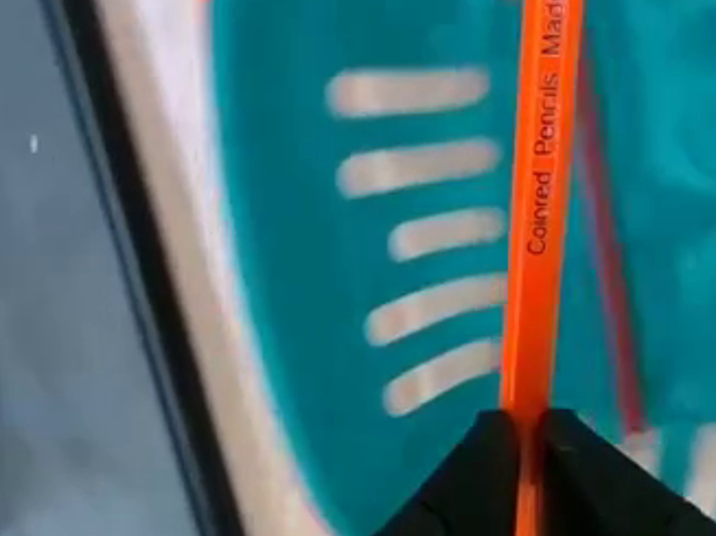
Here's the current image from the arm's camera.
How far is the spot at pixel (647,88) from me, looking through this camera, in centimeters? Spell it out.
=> Twenty-two centimetres.
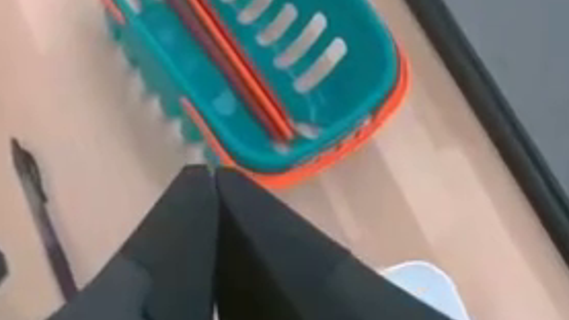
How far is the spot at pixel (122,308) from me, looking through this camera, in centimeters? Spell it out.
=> Six centimetres.
